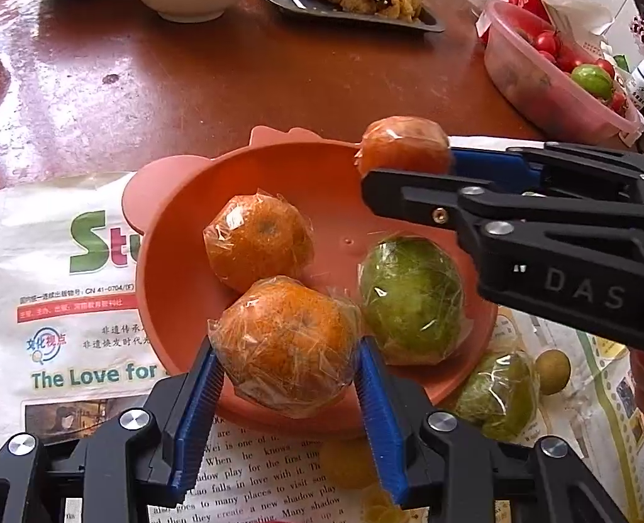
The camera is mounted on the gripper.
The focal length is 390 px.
measured depth of the orange plate at x=187, y=244	15 centimeters
estimated 3D distance, pixel x=248, y=486 to the wrapped green fruit at x=413, y=291	10 centimeters
camera range to the wrapped green fruit at x=413, y=291	14 centimeters
pixel x=476, y=161 distance to camera	16 centimeters
foreground pick, pixel x=272, y=123 vs pixel x=186, y=183	pixel x=186, y=183
dist the orange plate at x=187, y=244 to pixel x=9, y=241	9 centimeters
